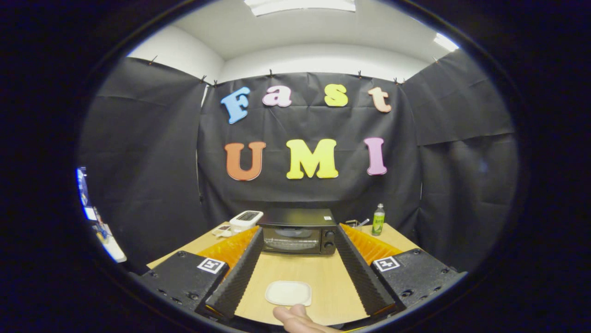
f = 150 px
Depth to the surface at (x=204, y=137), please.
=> roughly 102.0 cm
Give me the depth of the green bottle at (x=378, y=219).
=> roughly 67.5 cm
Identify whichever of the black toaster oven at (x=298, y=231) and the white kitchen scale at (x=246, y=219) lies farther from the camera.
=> the white kitchen scale
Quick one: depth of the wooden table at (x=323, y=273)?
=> roughly 43.6 cm
